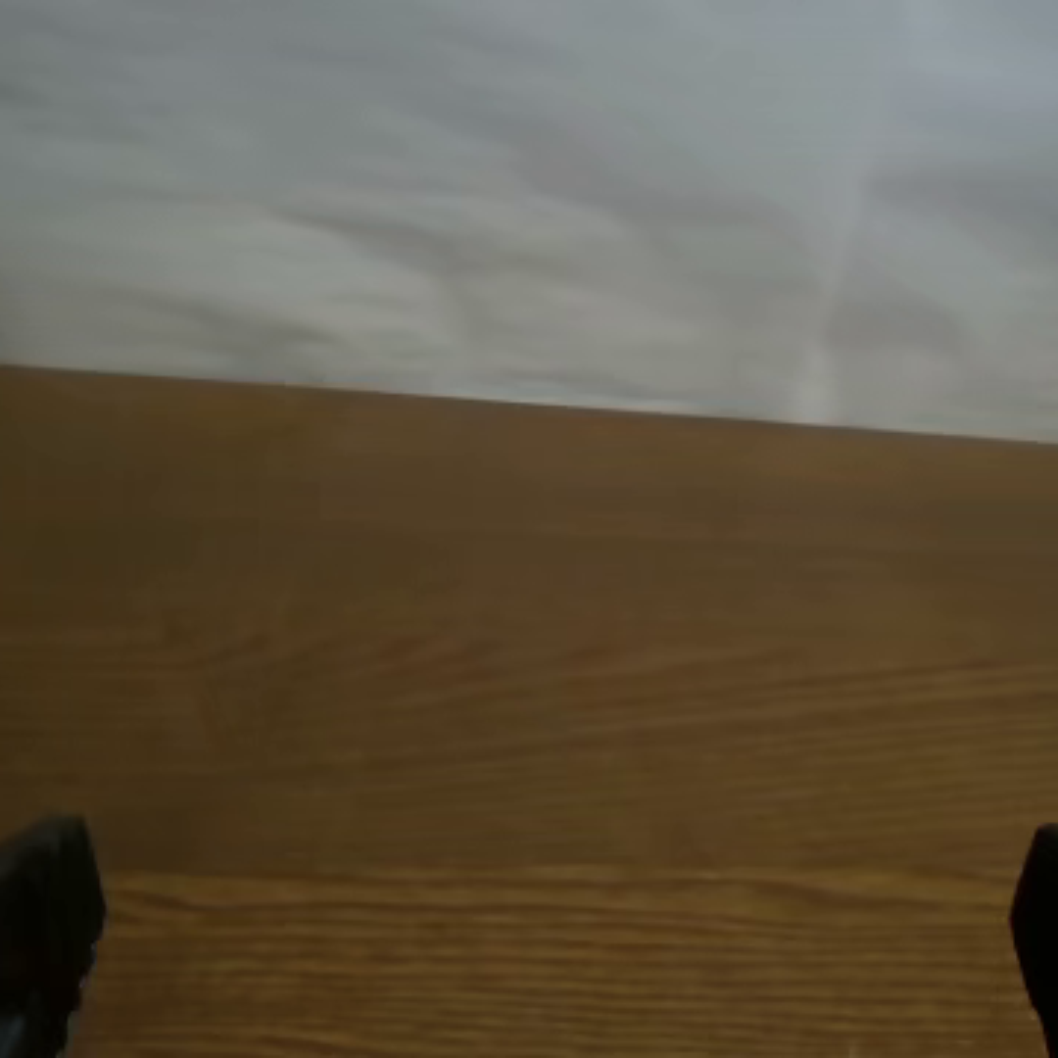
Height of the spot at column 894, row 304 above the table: 9.1 cm.
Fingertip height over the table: 17.3 cm.
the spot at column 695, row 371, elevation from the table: 3.3 cm.
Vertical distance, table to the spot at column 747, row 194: 15.0 cm.
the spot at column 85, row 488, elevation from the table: 0.0 cm.
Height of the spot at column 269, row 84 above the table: 18.2 cm.
